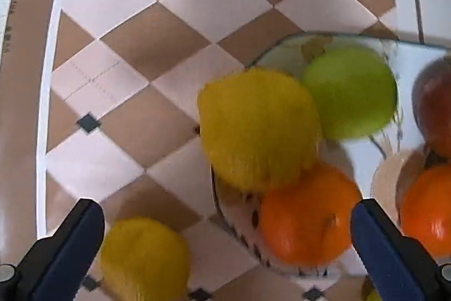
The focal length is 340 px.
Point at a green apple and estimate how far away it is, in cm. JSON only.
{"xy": [350, 82], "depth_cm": 17.5}
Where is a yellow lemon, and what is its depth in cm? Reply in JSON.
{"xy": [146, 263], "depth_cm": 17.2}
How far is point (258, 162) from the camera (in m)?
0.152
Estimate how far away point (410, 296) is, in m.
0.067
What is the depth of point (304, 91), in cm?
16.6
